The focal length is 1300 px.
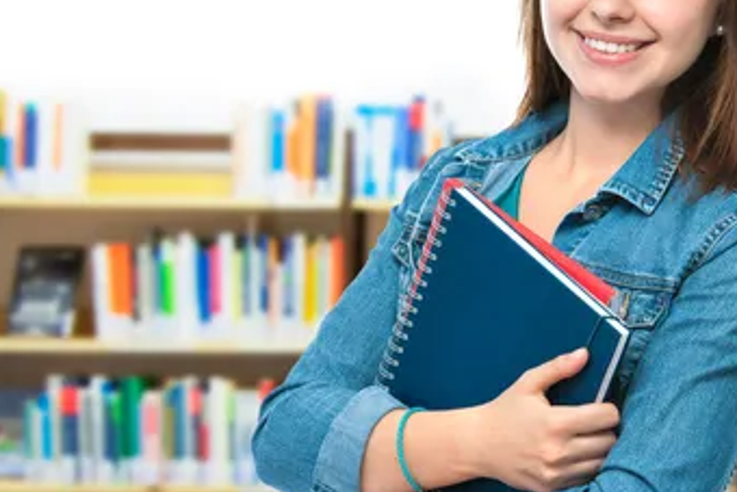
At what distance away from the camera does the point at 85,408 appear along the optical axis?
11.5ft

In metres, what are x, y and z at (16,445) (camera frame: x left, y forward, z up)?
(0.99, 3.59, -0.56)

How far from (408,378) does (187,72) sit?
3.04 meters

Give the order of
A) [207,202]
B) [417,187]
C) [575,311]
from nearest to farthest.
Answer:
1. [575,311]
2. [417,187]
3. [207,202]

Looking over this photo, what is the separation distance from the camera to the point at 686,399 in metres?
0.88

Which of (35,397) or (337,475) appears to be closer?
(337,475)

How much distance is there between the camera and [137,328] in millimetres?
3520

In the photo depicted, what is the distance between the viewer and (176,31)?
12.9 feet

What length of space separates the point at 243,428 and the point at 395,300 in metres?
2.54

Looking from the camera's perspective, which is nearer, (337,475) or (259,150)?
(337,475)

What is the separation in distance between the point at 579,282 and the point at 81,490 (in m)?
2.85

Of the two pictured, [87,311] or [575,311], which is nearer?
[575,311]

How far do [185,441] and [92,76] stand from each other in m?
1.16

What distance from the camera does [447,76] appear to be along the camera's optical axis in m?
3.94

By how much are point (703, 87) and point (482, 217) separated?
0.22 m

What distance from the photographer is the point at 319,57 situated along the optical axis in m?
3.94

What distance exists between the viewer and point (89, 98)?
3883mm

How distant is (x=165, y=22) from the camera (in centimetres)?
391

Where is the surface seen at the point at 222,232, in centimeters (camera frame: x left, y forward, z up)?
(41, 362, 4)

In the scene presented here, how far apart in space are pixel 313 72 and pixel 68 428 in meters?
1.29

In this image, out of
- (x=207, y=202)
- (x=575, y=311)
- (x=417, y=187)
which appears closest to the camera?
(x=575, y=311)

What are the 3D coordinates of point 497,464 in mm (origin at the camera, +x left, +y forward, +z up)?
(-89, 905, -151)

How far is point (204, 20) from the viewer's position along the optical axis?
392 cm
